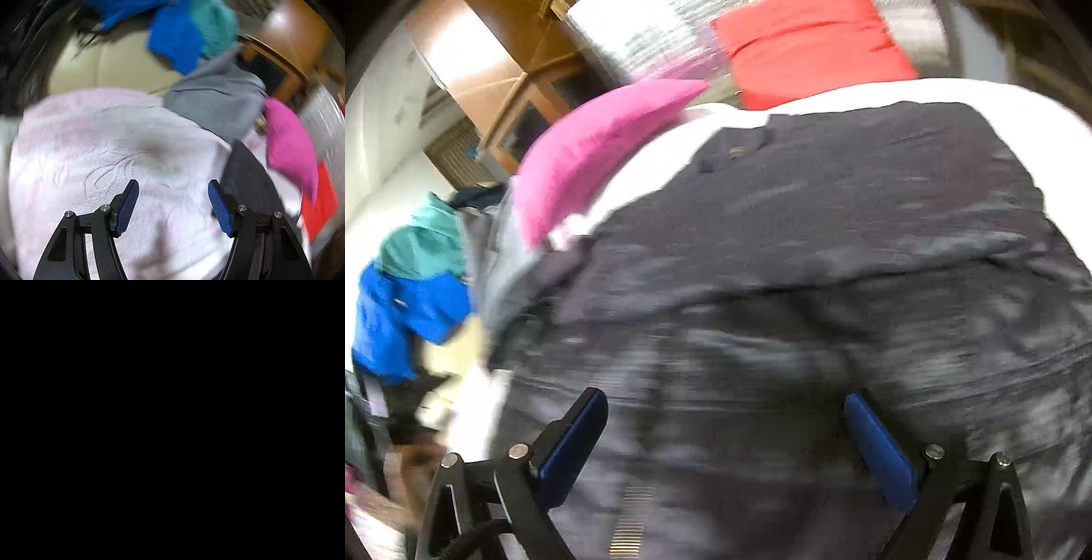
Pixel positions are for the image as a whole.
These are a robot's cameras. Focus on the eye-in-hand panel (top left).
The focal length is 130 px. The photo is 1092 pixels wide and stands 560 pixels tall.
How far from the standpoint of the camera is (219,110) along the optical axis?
0.325 meters

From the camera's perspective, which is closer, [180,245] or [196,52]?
[180,245]

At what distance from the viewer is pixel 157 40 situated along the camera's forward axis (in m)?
0.206

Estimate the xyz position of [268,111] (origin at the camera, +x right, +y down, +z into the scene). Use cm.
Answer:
(31.2, -11.7, 33.7)

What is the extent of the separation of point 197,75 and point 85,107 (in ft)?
0.945

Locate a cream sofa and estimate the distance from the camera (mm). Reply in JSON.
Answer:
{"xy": [112, 64], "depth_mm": 213}

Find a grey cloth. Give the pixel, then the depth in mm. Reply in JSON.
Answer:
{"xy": [215, 103], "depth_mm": 324}

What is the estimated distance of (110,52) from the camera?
0.632ft

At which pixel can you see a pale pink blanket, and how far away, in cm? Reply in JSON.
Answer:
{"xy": [97, 140], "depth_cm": 17.6}

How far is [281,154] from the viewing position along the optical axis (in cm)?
24.0

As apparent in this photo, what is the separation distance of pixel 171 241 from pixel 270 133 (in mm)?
357

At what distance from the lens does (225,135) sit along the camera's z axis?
0.330 m

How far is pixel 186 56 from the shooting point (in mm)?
275

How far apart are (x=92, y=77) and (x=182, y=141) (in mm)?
232

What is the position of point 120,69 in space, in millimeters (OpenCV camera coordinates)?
(-110, -166, 228)

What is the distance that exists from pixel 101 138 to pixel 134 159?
63 mm

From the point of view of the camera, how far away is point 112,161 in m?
0.166

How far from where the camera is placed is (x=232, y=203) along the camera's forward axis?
7.9 centimetres

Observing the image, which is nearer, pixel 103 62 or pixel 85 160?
pixel 85 160

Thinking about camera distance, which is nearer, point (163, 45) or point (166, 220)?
point (166, 220)
